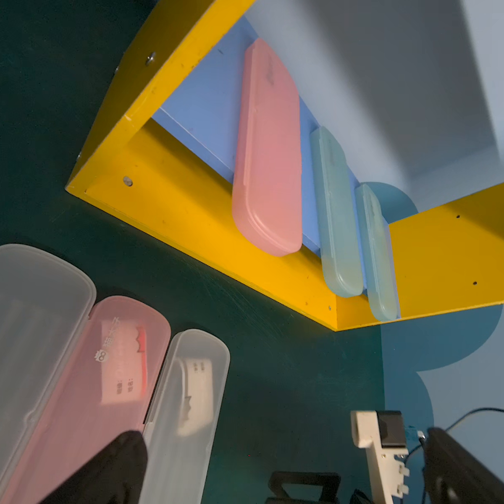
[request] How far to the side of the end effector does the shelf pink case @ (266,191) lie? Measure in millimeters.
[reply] Around 15 mm to the left.
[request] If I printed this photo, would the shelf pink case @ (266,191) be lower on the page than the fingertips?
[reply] No.
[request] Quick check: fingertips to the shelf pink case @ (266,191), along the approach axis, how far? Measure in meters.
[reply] 0.168 m in the pointing direction.
